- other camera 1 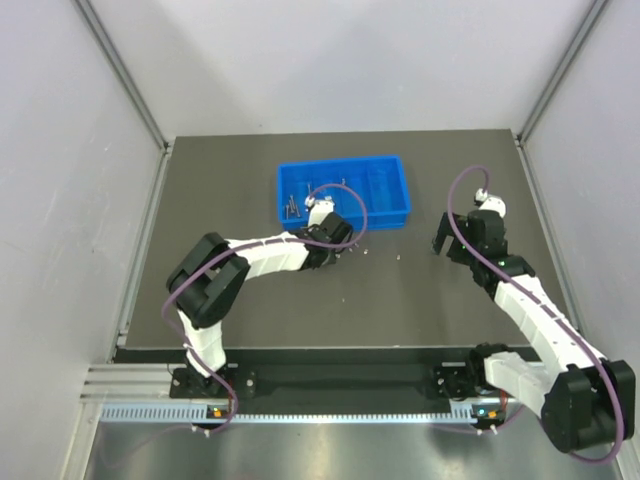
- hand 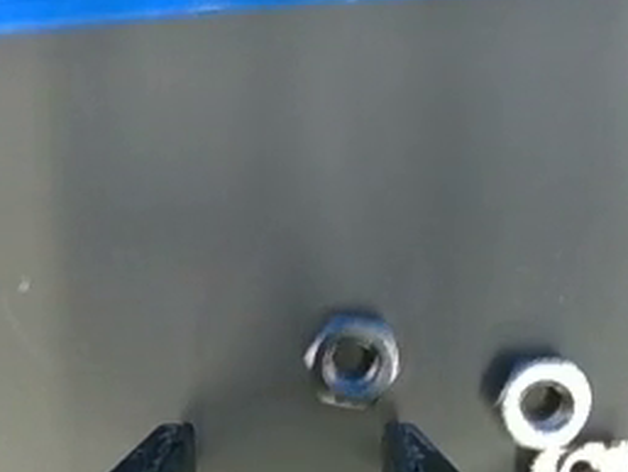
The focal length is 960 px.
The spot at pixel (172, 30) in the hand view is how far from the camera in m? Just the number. 0.144
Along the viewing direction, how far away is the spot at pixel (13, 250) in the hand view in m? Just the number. 0.147
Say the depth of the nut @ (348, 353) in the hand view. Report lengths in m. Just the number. 0.149
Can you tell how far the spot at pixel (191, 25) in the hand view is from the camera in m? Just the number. 0.144
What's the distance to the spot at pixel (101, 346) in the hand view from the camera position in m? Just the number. 0.149
